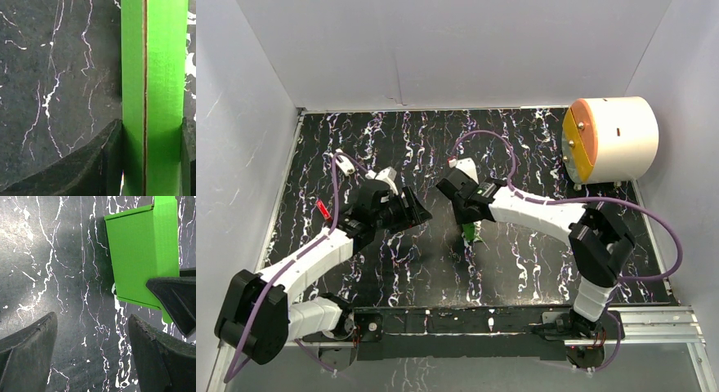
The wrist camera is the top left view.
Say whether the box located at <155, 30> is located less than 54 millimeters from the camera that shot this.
no

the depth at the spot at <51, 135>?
234 millimeters

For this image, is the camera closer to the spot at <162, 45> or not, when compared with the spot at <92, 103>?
yes

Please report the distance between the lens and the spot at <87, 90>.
220 millimeters

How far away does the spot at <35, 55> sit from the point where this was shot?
218 millimeters

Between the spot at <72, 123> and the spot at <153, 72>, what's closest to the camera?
the spot at <153, 72>

